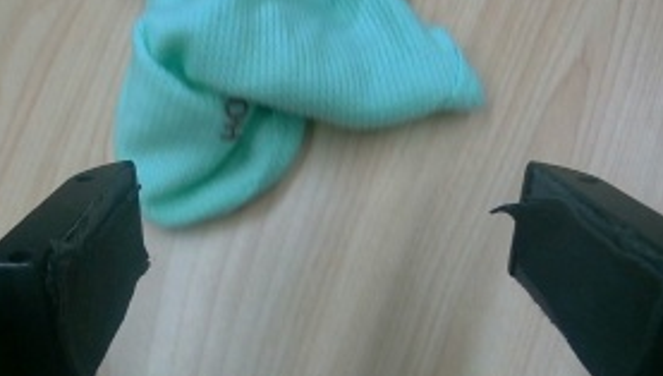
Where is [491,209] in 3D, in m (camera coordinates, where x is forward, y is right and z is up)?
(0.180, 0.054, -0.007)

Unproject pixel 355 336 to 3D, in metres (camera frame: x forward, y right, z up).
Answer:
(0.176, 0.008, -0.050)

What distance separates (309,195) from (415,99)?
5.0 cm

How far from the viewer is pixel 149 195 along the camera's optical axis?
183 mm

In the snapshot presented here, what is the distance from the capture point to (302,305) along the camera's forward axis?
0.593ft

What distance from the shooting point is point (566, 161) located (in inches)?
7.15

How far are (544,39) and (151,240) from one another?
0.163 m

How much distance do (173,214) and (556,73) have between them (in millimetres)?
146

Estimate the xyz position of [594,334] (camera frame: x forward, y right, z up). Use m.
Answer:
(0.084, 0.041, -0.023)

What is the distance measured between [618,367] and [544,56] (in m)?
0.140

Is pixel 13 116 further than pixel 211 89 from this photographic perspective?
Yes

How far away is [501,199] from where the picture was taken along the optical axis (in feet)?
0.595

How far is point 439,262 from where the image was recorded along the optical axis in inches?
7.03

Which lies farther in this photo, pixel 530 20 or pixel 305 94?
pixel 530 20

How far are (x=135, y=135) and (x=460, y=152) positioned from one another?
0.114 metres

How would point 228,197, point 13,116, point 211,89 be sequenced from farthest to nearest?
point 13,116, point 228,197, point 211,89

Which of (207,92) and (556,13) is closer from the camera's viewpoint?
(207,92)

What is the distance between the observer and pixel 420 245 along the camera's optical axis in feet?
0.594

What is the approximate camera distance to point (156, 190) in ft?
0.598

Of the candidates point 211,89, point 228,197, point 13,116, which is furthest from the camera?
point 13,116

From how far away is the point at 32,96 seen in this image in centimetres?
22.4

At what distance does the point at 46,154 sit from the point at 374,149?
0.140 m

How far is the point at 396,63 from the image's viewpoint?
0.588ft
